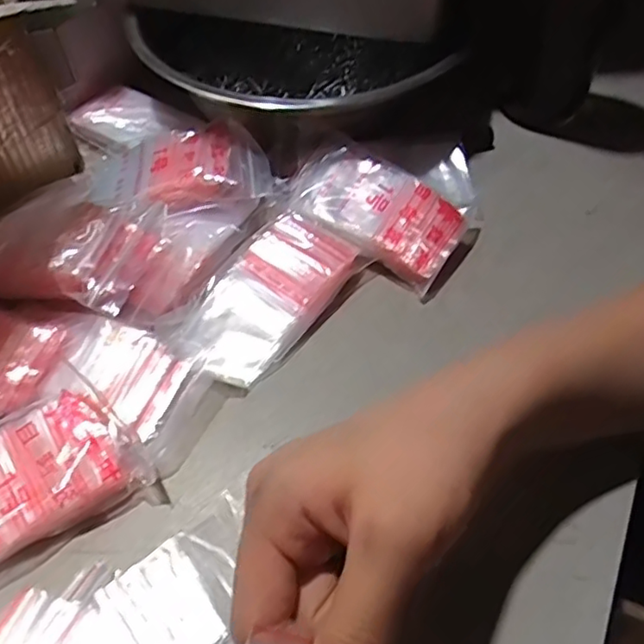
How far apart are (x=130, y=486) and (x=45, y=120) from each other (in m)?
0.25

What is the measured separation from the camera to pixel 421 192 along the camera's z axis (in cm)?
38.3

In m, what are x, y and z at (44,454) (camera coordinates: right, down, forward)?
(-0.128, 0.061, 0.280)

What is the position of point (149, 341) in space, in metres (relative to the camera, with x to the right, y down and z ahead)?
(-0.093, 0.010, 0.329)

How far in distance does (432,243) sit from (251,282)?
0.11 m

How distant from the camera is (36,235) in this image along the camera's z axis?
34.3cm

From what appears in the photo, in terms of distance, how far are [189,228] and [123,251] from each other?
0.136ft

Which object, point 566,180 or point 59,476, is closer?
point 59,476

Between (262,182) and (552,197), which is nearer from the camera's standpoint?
(262,182)

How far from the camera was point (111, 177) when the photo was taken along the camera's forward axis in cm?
41.3

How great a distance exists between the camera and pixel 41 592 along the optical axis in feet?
0.87

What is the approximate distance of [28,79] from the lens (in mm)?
367

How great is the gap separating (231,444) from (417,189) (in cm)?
19.5

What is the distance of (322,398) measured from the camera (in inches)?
12.84

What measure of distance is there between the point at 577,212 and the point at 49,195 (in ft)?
1.16

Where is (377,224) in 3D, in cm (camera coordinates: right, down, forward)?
(3.4, -6.0, 37.1)

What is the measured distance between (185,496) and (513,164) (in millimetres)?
346

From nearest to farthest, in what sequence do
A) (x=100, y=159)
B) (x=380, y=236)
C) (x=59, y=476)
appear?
(x=59, y=476) → (x=380, y=236) → (x=100, y=159)

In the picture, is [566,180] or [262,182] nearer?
[262,182]

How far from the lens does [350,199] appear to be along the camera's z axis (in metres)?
0.38

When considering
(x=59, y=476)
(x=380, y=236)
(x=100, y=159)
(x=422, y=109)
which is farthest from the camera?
(x=422, y=109)

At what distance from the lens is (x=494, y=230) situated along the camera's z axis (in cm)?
42.6

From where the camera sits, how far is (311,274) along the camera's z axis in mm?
356
